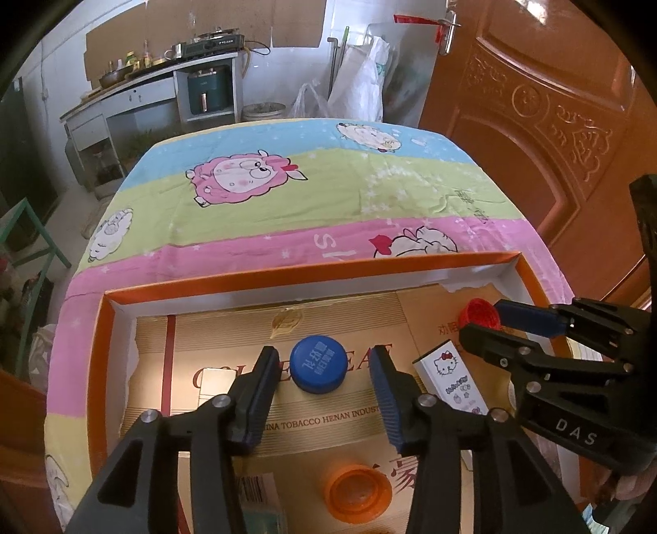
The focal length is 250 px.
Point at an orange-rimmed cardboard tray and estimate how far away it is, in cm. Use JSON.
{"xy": [312, 275], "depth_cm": 13.6}
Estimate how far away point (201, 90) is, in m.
0.954
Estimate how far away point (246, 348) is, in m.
0.132
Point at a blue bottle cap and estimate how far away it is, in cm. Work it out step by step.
Position in the image: (317, 364)
Edge pixels: (289, 364), (348, 364)
Apparent size = 348 - 289 = 59 px
Real size ≈ 2.9 cm
Depth = focal length · real size / apparent size = 250 · 2.9 / 59 = 12.3 cm
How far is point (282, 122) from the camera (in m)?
0.329
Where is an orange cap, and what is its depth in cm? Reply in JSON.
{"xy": [355, 493], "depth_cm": 8.9}
